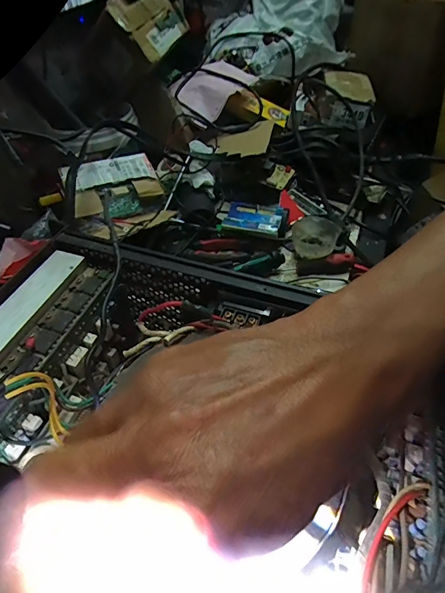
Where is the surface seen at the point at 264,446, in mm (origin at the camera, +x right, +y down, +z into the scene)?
(14, 51, 135)

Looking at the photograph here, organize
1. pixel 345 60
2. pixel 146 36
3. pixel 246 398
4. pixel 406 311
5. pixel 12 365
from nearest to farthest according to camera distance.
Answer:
pixel 246 398, pixel 406 311, pixel 12 365, pixel 146 36, pixel 345 60

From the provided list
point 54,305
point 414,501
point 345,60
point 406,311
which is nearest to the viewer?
point 406,311

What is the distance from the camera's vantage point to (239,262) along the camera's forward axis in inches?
20.96

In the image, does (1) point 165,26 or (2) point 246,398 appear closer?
(2) point 246,398

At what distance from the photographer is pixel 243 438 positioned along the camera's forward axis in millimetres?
135

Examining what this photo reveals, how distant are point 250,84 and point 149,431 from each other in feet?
2.239

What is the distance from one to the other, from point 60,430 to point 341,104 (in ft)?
2.001

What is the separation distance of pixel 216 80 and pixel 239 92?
4.6cm

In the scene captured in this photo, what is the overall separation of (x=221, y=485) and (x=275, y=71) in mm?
749

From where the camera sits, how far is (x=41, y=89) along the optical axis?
0.549 metres

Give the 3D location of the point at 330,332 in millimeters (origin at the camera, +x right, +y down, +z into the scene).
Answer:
(46, 15, 167)

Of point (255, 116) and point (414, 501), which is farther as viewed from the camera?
point (255, 116)

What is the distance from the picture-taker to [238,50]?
2.295 feet

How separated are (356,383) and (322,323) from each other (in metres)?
0.028

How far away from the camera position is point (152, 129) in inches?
24.86

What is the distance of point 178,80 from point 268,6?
24.1 centimetres

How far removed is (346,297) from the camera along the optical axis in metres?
0.180

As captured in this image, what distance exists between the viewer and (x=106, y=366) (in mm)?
373

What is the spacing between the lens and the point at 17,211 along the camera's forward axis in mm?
570

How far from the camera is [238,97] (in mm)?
650

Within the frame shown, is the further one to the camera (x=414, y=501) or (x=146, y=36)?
(x=146, y=36)

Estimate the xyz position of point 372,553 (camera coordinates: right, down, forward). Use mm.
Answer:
(85, 146, 227)
